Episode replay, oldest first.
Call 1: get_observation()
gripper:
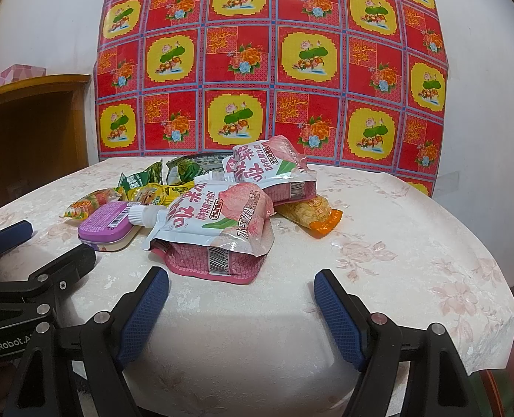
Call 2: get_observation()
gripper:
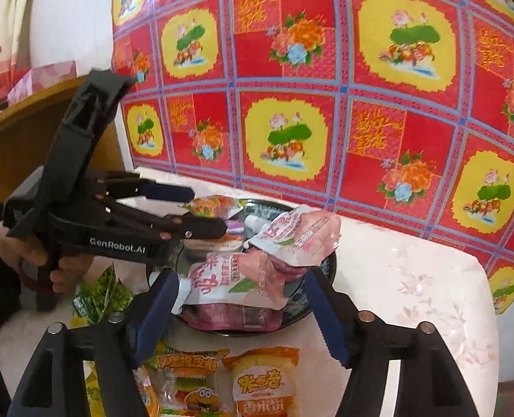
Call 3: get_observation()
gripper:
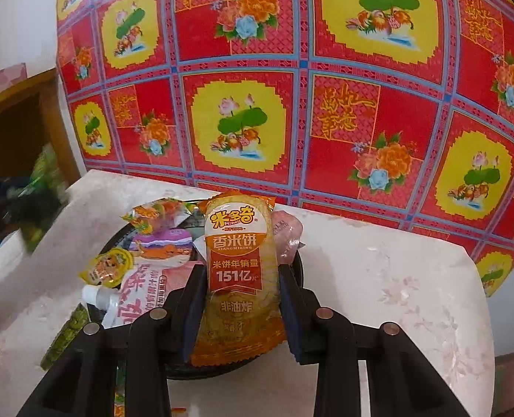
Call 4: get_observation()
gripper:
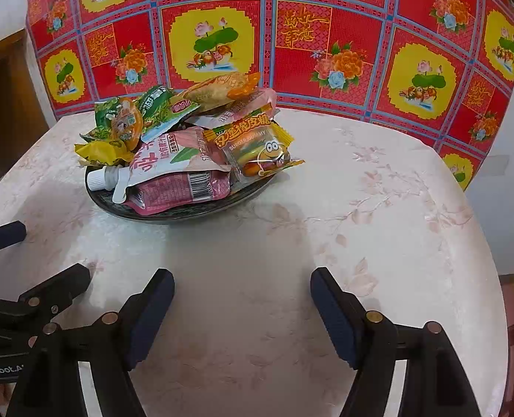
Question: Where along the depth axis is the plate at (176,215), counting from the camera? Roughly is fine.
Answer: Approximately 13 cm

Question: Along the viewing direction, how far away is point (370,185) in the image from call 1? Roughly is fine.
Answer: Approximately 32 cm

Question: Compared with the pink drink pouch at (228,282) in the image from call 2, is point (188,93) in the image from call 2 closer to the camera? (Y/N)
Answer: N

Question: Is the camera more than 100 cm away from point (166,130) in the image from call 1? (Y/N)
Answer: N

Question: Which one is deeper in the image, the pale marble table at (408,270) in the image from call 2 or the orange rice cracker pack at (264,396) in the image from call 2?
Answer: The pale marble table

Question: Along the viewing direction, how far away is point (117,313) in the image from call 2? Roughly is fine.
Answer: Approximately 7 cm

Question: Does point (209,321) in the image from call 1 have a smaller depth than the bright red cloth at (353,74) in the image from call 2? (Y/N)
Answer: Y

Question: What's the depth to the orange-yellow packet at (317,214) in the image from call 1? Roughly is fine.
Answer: Approximately 19 cm

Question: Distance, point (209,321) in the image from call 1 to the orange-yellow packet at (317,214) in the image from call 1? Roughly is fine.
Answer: Approximately 13 cm

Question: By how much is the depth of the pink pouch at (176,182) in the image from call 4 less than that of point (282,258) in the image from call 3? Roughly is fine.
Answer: 3 cm

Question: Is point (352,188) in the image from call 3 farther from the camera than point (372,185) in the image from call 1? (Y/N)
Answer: N

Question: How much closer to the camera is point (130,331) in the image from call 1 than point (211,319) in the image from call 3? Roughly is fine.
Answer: 3 cm

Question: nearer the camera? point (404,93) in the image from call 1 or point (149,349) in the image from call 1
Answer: Point (149,349) in the image from call 1

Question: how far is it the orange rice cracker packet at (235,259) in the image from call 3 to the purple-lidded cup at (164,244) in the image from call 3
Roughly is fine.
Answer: Approximately 10 cm

